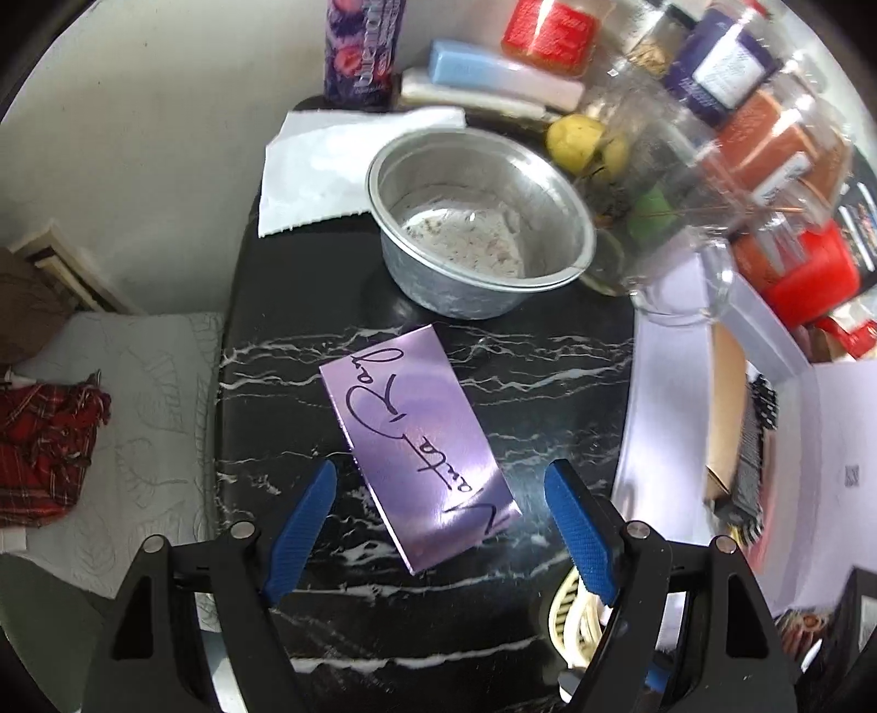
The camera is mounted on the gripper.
Pushing the napkin @ x=328, y=164 to the clip @ x=570, y=620 moves it, in depth from the camera, closer
direction to move the flat purple box @ x=416, y=439 to reach the clip @ x=570, y=620, left or right: right
Taking the napkin @ x=328, y=164 as reference, the clip @ x=570, y=620 appears on the right side in the photo.
Along the camera's depth axis, the steel bowl @ x=483, y=231 relative to the clip @ x=570, y=620 is farther.
the on-screen vertical direction for getting the steel bowl @ x=483, y=231 to the flat purple box @ x=416, y=439 is down
The way the clip @ x=570, y=620 must go, vertically in the frame, to land at the flat purple box @ x=416, y=439 is up.
In the image, the steel bowl @ x=483, y=231 is, relative to the napkin @ x=328, y=164, on the right.
